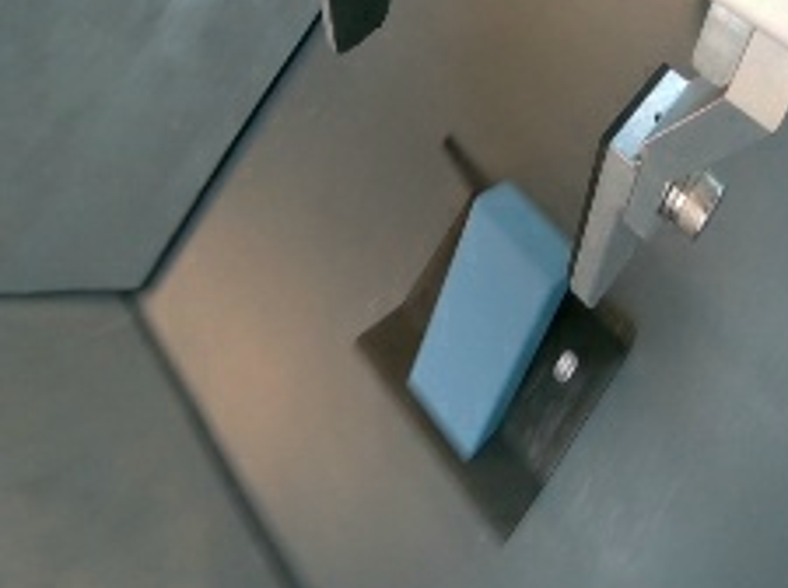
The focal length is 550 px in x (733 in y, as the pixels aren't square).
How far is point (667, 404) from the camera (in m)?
0.30
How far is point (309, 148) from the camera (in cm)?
40.2
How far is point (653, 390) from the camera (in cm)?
30.7
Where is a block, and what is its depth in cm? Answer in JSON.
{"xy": [506, 281], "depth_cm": 25.7}
